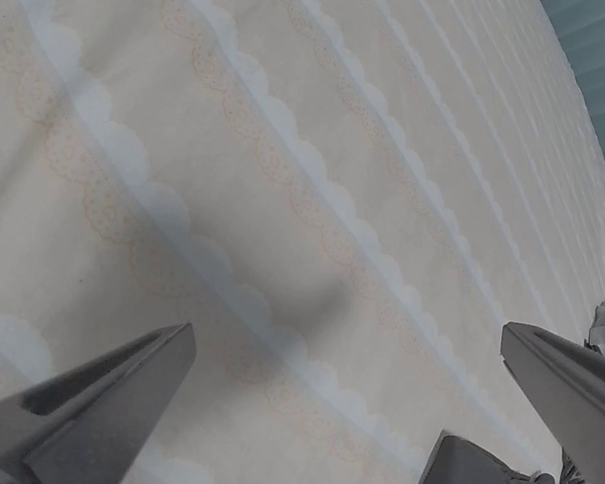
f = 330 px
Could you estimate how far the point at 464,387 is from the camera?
around 25.3 centimeters
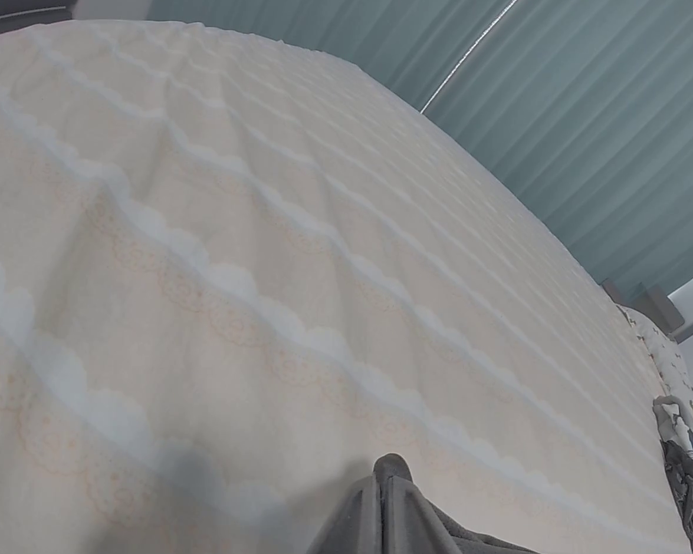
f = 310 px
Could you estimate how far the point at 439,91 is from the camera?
around 121.5 centimeters
